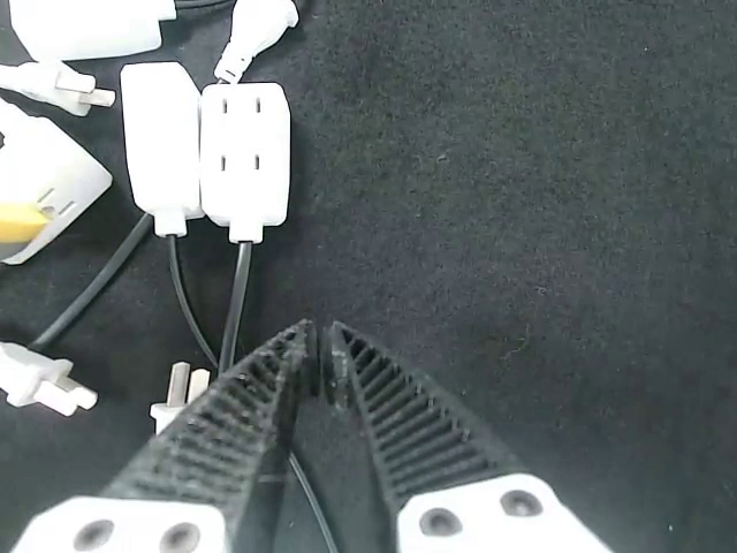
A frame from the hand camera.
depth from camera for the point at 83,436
Roughly 0.185 m.
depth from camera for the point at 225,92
Roughly 0.187 m.
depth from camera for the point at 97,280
Roughly 0.194 m.
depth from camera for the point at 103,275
Roughly 0.195 m.
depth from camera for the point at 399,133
Roughly 0.204 m.
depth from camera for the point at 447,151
Roughly 0.202 m.
